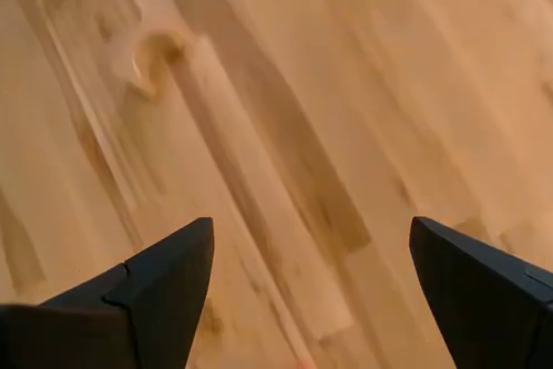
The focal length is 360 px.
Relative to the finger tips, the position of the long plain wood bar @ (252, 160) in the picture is higher.
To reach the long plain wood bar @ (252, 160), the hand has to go left.
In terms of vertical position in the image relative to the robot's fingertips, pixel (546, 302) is further down.
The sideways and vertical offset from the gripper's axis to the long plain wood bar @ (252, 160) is 3.6 cm left and 4.4 cm down.
